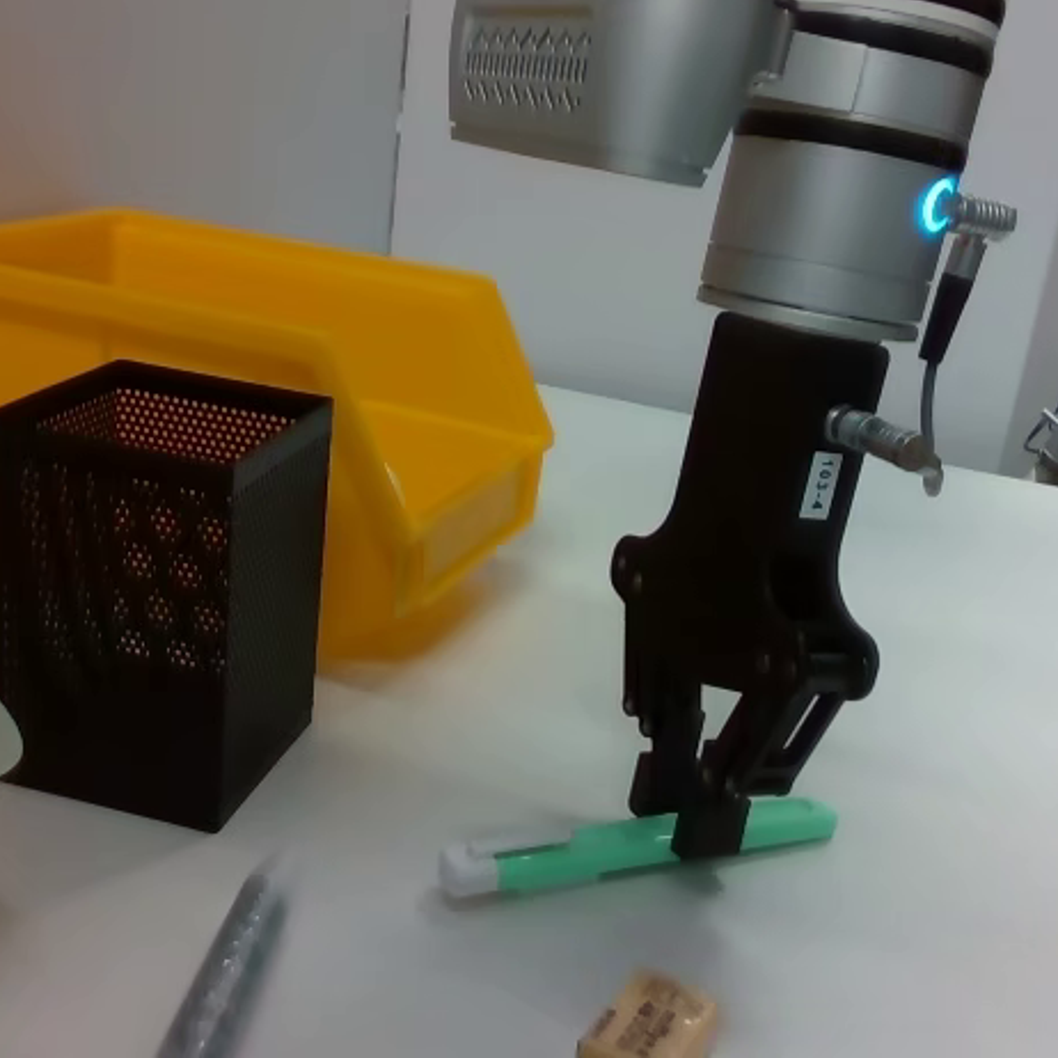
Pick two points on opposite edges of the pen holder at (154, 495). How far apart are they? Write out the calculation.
Real size ≈ 13.1 cm
Edges: (130, 811), (160, 370)
Size in the image = sqrt((160 - 130)^2 + (811 - 370)^2) = 442 px
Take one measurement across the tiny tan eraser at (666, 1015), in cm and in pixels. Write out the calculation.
Real size ≈ 2.7 cm
Edges: (601, 1015), (717, 1015)
Size in the image = 717 - 601 = 116 px
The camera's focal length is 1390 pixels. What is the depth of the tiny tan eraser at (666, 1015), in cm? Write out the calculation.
Depth = focal length * real size / size in the image = 1390 * 2.7 / 116 = 32.4 cm
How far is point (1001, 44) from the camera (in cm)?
78.1
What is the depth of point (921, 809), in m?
0.443
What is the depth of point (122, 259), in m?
0.612
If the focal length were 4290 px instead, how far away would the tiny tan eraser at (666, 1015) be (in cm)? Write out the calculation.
Depth = focal length * real size / size in the image = 4290 * 2.7 / 116 = 99.9 cm
